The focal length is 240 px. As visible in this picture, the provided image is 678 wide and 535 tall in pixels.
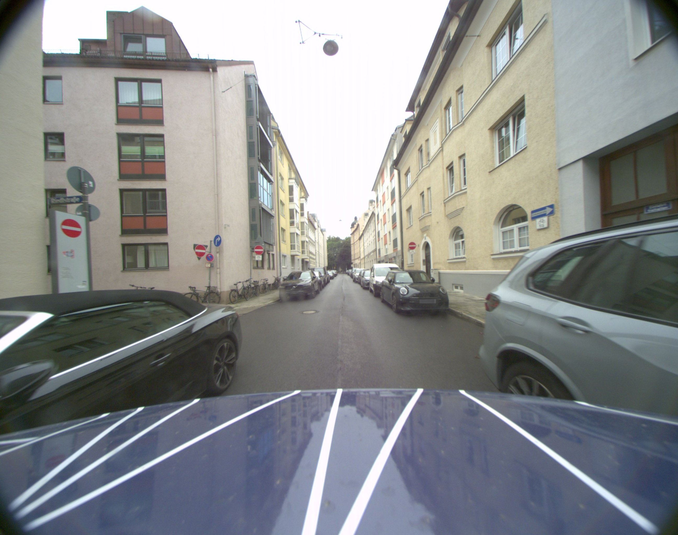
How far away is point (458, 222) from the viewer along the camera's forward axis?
11755 mm

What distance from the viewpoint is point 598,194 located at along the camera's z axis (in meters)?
5.51

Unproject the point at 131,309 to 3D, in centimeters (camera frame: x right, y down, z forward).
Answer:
(-208, 39, 238)

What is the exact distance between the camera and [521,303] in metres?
2.12

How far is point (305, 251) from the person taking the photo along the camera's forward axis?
3659 cm

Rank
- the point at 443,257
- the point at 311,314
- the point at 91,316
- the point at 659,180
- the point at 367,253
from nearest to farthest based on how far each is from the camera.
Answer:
1. the point at 91,316
2. the point at 659,180
3. the point at 311,314
4. the point at 443,257
5. the point at 367,253

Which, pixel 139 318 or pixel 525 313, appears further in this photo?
pixel 139 318

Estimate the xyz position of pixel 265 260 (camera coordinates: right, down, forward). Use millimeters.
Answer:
(-5667, -754, 18013)

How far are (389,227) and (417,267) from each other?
449 inches

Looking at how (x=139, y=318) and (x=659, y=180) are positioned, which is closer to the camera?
(x=139, y=318)

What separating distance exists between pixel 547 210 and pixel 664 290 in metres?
6.95

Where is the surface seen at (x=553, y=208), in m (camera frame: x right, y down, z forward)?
(5.64, -1.62, 6.31)

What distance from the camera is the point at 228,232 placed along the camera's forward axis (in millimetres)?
12428

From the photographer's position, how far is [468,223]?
35.4ft

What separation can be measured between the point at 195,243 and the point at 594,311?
13.4m

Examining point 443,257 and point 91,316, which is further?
point 443,257

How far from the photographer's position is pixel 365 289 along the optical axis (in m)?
18.0

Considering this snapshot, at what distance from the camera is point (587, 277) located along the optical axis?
5.35ft

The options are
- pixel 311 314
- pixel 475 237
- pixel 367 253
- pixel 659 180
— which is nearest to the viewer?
pixel 659 180

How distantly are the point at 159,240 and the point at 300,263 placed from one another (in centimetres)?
2089

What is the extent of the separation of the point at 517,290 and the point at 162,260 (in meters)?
14.3

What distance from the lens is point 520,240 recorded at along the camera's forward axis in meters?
8.04

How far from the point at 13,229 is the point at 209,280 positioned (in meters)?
7.33
